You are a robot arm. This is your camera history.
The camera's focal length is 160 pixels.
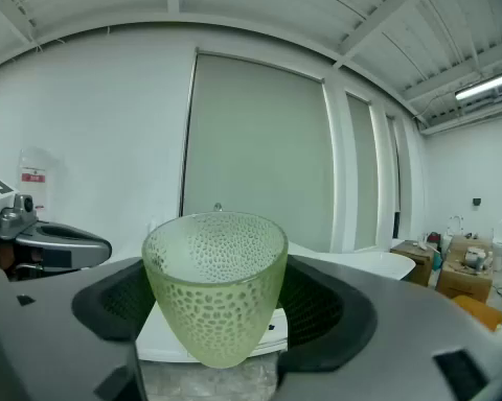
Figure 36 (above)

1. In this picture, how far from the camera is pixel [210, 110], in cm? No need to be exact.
Approx. 117 centimeters.
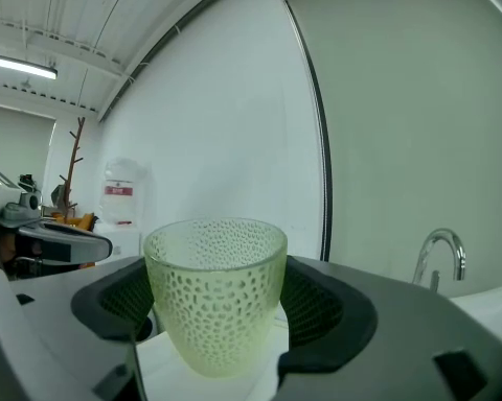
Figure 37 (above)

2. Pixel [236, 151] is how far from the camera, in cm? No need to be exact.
Approx. 57 centimeters.
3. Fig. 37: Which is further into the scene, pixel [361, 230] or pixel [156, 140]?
Pixel [156, 140].
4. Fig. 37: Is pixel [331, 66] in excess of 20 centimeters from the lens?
Yes.
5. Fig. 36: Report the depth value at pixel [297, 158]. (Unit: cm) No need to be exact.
Approx. 146 centimeters.
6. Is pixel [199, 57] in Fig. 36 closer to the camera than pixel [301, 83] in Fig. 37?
No.
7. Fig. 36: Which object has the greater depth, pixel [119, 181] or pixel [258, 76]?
Pixel [258, 76].
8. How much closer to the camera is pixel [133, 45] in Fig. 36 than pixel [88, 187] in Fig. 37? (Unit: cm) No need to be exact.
136 centimeters.
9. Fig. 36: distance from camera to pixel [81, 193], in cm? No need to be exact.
Approx. 75 centimeters.
